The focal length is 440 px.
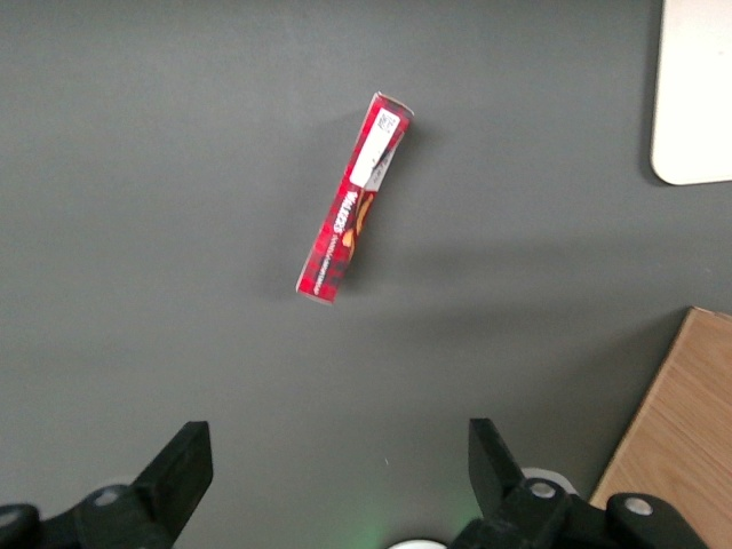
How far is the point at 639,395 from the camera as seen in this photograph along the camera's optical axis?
0.600 metres

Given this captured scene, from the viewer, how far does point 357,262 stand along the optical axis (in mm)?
559

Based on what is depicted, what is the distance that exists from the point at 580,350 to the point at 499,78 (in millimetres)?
357

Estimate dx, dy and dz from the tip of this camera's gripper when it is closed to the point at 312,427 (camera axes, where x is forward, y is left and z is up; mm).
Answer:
(467, 68, -156)

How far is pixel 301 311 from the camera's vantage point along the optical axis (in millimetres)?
581

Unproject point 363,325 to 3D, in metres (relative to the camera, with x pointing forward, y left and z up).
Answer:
(0.583, 0.008, -0.059)

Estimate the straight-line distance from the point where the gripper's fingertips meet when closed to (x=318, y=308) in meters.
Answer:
0.419

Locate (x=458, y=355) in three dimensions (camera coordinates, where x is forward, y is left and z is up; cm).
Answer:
(59.1, -11.8, -9.9)

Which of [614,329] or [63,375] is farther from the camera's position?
[63,375]

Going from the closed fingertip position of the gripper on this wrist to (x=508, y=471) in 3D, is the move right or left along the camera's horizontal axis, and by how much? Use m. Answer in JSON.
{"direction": "right", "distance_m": 0.048}

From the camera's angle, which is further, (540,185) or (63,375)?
(63,375)

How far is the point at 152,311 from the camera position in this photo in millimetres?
587

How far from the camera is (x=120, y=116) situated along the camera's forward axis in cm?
51.7

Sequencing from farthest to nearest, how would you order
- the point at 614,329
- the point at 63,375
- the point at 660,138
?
the point at 63,375
the point at 614,329
the point at 660,138

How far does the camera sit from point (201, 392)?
621 millimetres

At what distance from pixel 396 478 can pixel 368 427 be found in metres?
0.097

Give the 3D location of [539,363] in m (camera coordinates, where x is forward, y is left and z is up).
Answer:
(0.591, -0.227, -0.110)

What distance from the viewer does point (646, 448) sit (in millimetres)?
557

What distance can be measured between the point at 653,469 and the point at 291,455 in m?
0.474

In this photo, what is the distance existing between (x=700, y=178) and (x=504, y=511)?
0.575 m

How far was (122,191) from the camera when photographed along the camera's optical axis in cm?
54.2

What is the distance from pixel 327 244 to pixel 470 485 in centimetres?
43.8

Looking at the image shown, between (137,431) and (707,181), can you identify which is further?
(137,431)

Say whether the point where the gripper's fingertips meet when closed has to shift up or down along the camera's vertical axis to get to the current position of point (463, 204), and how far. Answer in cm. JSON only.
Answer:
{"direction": "up", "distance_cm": 14.4}

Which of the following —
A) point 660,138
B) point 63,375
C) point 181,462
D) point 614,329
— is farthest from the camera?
point 63,375

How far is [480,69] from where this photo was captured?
49.0 cm

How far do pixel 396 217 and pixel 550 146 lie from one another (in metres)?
0.196
